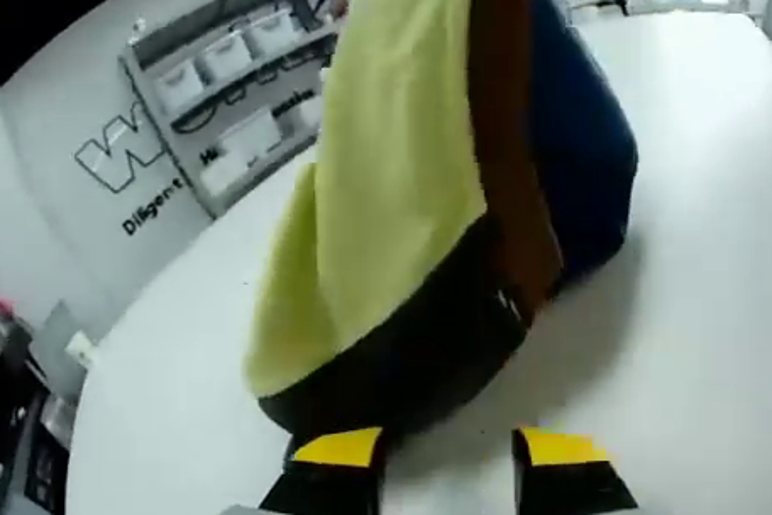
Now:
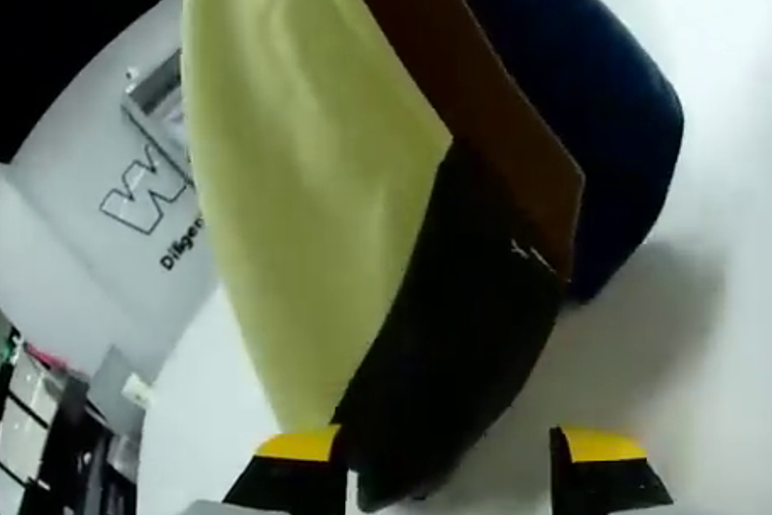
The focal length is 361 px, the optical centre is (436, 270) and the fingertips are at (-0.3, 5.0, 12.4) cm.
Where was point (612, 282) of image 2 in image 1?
[568, 288]
